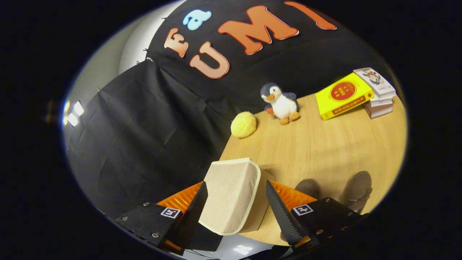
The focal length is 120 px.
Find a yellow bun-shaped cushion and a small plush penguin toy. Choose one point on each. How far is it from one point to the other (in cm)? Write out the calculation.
Yellow bun-shaped cushion: pixel (244, 122), depth ≈ 67.1 cm
Small plush penguin toy: pixel (281, 99), depth ≈ 51.9 cm
Offset in the image plane ≈ 20.4 cm
Depth offset = 67.1 − 51.9 = 15.2 cm
Total distance = √(offset in the image plane² + depth offset²) = √(20.4² + 15.2²) = 25.4 cm
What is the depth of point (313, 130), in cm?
40.4
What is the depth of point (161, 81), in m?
0.943
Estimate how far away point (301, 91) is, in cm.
61.8
